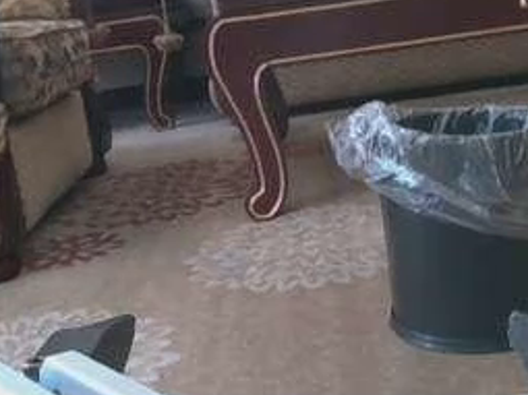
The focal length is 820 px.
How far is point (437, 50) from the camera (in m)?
2.69
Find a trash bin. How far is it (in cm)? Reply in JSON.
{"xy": [466, 178], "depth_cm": 93.7}
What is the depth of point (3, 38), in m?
1.60
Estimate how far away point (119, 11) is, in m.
2.81
